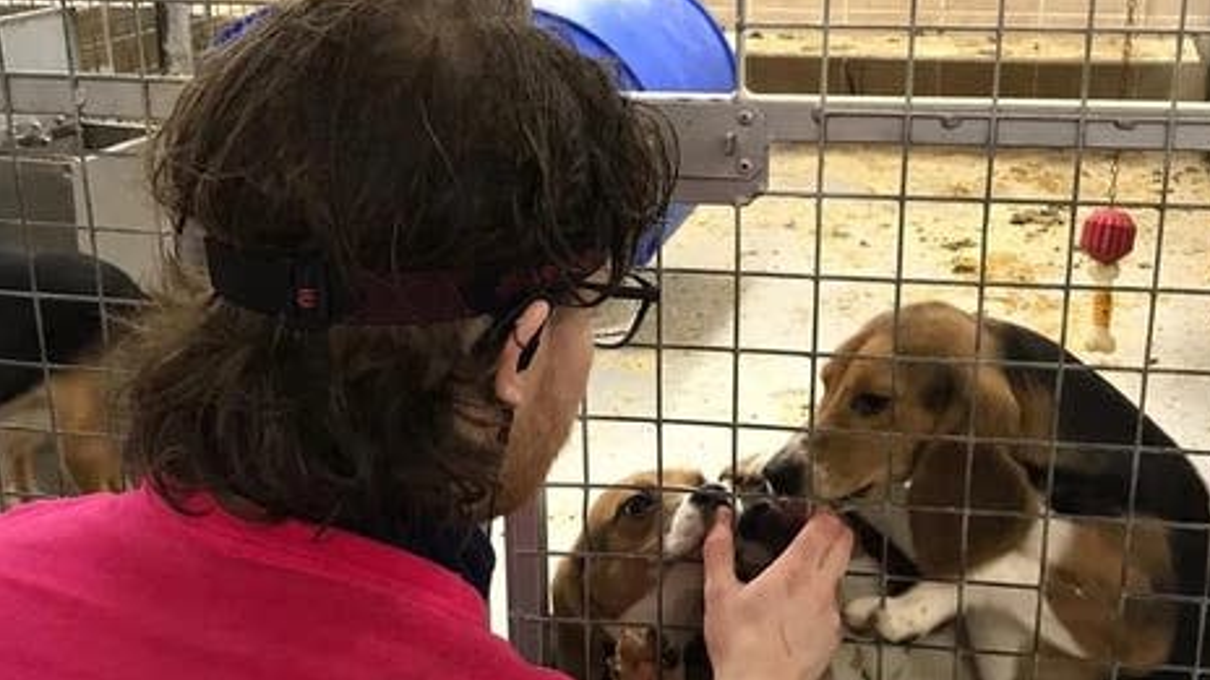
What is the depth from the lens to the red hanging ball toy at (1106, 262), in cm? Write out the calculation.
Edge pixels: (1120, 207), (1090, 351)
Real size across the line of sight ≈ 29.0 cm
Size in the image = √((1120 - 1090)² + (351 - 207)²) = 147 px
Focal length ≈ 1810 px
Depth = focal length · real size / size in the image = 1810 · 29.0 / 147 = 357.1 cm
